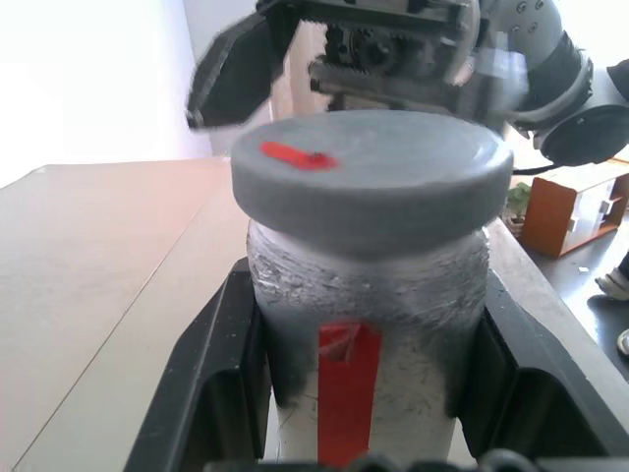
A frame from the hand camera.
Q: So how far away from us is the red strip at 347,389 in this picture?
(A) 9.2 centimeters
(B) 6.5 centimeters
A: B
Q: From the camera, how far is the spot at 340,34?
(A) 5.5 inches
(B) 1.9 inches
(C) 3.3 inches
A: A
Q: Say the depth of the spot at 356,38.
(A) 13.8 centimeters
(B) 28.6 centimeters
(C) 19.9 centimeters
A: A
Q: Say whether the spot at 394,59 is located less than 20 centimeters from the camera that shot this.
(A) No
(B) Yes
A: B
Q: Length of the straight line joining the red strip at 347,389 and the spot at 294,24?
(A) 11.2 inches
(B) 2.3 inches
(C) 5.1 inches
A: C
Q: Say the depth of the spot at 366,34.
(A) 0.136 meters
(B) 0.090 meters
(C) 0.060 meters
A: A
